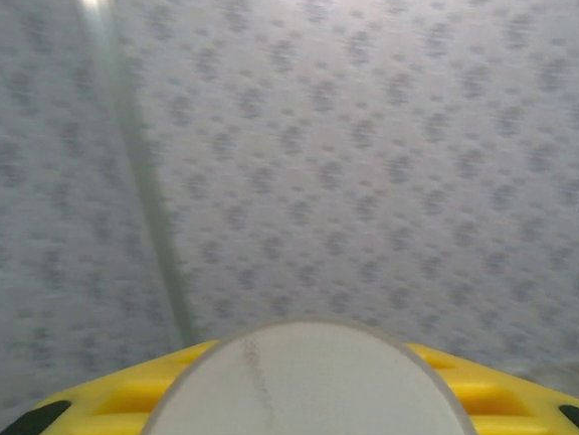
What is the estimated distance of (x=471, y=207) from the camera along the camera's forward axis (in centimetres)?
66.5

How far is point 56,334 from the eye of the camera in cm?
47.3

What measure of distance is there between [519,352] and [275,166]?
621 mm

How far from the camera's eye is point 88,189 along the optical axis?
0.554 m

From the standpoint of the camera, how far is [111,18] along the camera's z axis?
23.01 inches

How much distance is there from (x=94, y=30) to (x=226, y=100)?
8.10 inches

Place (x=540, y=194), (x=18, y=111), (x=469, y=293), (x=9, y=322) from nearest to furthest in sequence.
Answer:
(x=9, y=322)
(x=18, y=111)
(x=540, y=194)
(x=469, y=293)

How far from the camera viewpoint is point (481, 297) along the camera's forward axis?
2.413 ft

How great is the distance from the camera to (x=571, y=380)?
0.716 meters

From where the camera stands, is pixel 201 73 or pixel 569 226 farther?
pixel 569 226

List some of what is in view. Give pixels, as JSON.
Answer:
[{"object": "bottle", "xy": [313, 386]}]

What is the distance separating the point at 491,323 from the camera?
29.82 inches

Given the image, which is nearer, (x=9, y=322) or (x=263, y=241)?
(x=9, y=322)

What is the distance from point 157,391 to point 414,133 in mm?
618

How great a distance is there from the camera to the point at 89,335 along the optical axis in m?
0.531

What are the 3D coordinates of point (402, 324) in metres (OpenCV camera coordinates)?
(0.225, 0.213, 0.774)

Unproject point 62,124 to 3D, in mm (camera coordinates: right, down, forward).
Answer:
(-288, -119, 511)

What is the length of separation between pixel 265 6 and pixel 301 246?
394mm
